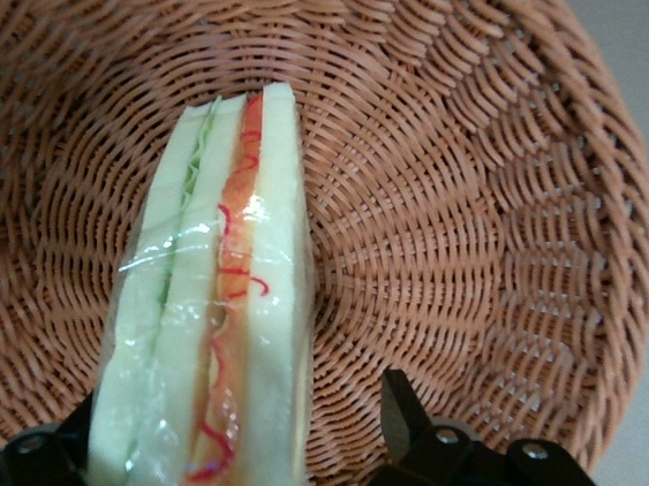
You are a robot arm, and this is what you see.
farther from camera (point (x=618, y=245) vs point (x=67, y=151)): point (x=67, y=151)
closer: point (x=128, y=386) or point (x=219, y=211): point (x=128, y=386)
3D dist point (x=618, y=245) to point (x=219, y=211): 13.5 cm
